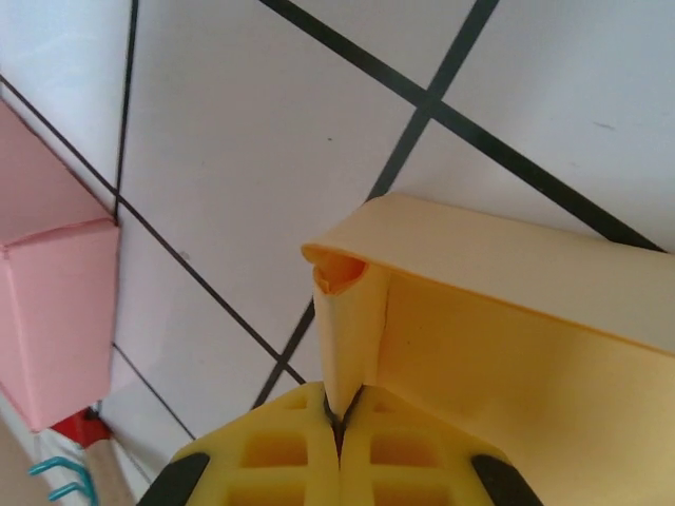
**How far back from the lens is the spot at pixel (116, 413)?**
Somewhere near 0.270 m.

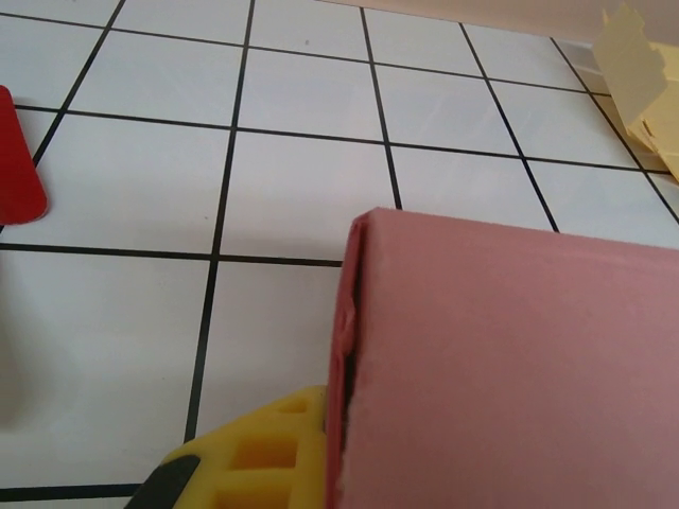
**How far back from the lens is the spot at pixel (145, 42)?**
Somewhere near 0.303 m.

